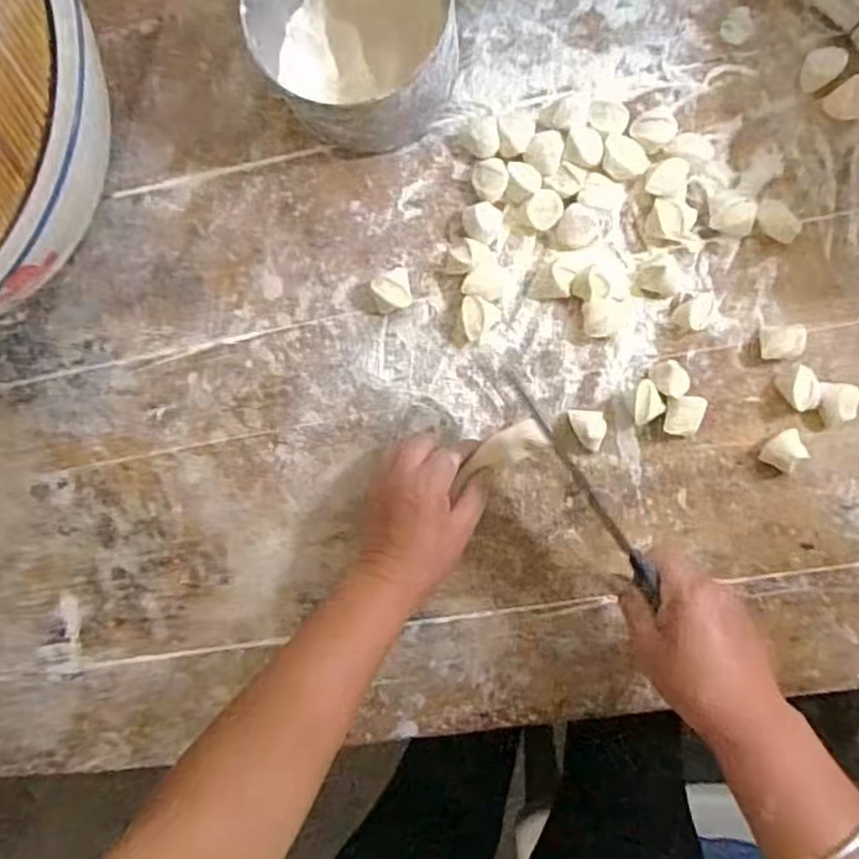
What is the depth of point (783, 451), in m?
0.508
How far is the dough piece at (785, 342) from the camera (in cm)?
51.5
